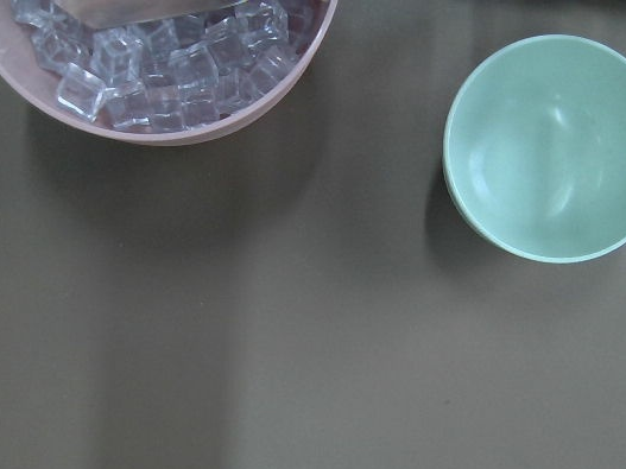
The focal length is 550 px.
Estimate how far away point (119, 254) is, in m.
0.369
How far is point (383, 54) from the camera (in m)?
0.377
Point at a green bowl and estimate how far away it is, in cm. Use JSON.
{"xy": [558, 133], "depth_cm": 36.9}
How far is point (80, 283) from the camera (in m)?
0.368
